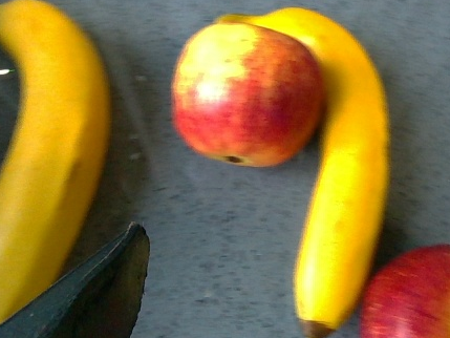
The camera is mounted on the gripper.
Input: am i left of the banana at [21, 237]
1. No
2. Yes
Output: 1
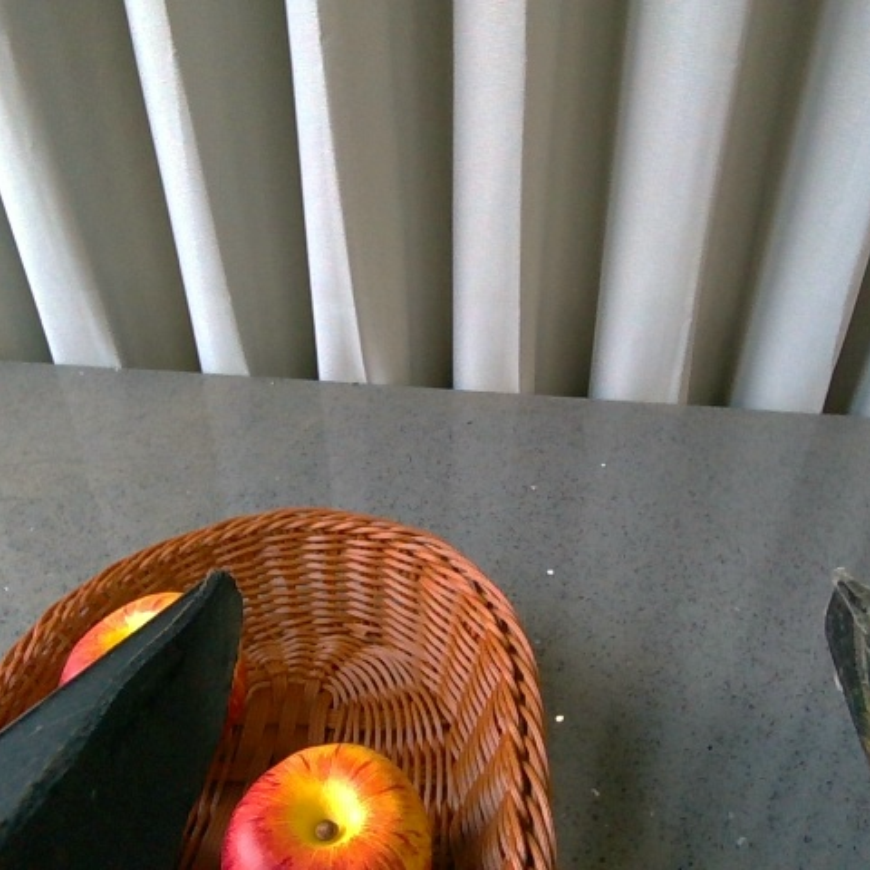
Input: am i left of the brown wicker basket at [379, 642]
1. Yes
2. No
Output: 2
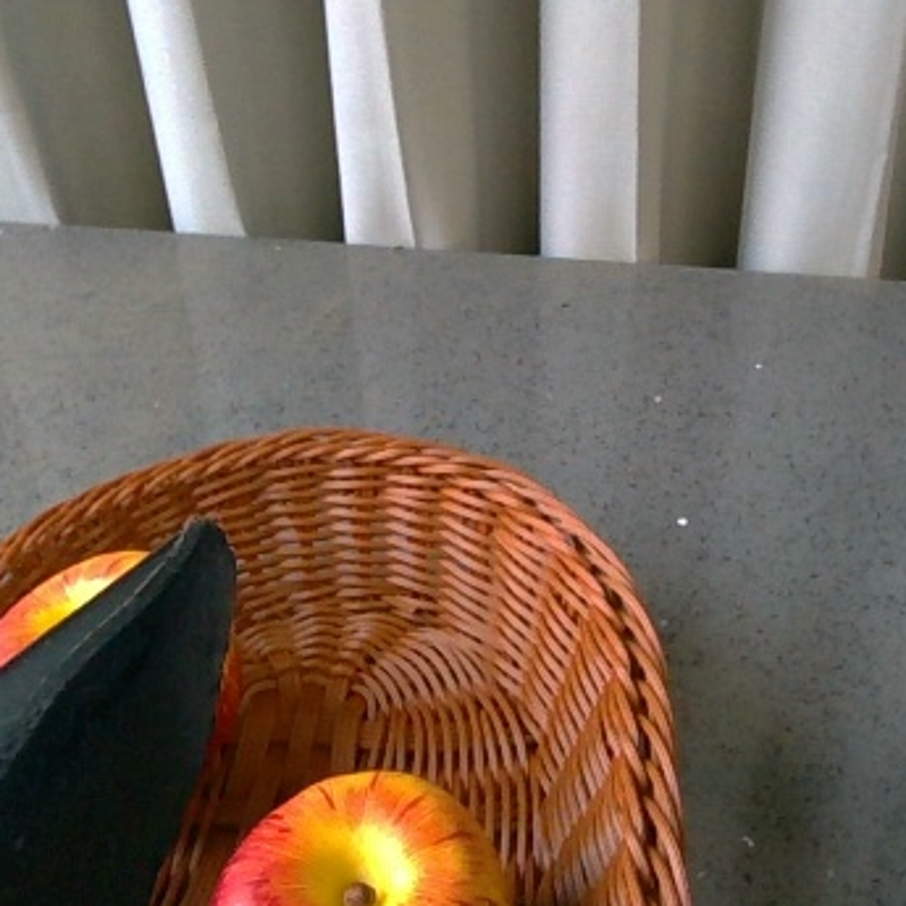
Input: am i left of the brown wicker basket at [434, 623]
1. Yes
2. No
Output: 2
